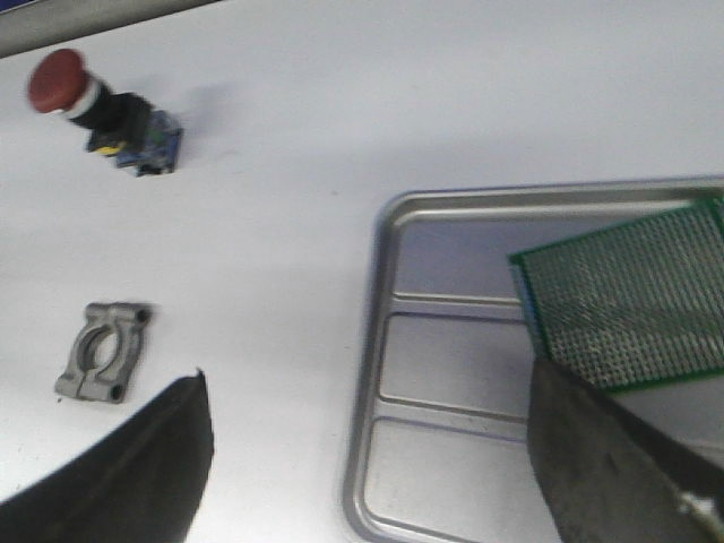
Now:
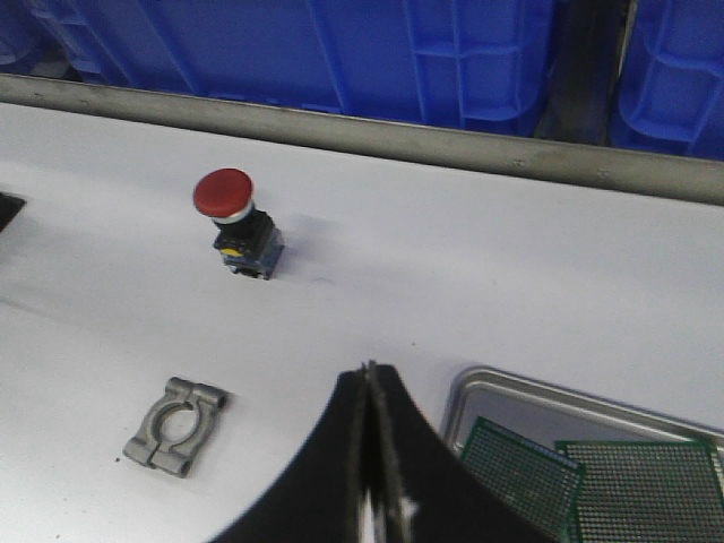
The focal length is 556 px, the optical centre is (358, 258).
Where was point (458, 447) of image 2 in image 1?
[398, 296]
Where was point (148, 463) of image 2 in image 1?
[79, 396]
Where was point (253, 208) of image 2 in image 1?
[107, 90]
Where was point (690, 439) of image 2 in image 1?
[687, 201]
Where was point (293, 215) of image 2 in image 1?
[188, 91]
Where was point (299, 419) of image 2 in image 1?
[225, 312]
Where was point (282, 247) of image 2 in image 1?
[180, 130]
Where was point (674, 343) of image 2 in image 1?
[653, 86]
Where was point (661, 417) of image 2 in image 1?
[638, 186]
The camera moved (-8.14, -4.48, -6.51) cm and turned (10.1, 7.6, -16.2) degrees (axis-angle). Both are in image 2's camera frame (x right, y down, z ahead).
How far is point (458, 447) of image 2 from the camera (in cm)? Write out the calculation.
Same point in image 1: (398, 296)
Lens distortion: small
Without the rotation = (398, 296) rotated by (-10.1, -7.6, 16.2) degrees = (298, 395)
Disparity in x = 298 - 458 = -160 px
Pixels from centre = 298 - 358 = -60 px
Depth = (focal length * move right - pixels from centre * move ahead) / disparity = (556 * (-8.14) - (-60) * (-6.51)) / (-160) = (-4525.84 - 390.6) / (-160) = -4916.44 / (-160) = 30.7 cm
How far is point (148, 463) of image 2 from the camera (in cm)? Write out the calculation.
Same point in image 1: (79, 396)
Lens distortion: small
Without the rotation = (79, 396) rotated by (-10.1, -7.6, 16.2) degrees = (-85, 413)
Disparity in x = -85 - 148 = -233 px
Pixels from centre = -85 - 358 = -443 px
Depth = (focal length * move right - pixels from centre * move ahead) / disparity = (556 * (-8.14) - (-443) * (-6.51)) / (-233) = (-4525.84 - 2883.93) / (-233) = -7409.77 / (-233) = 31.8 cm
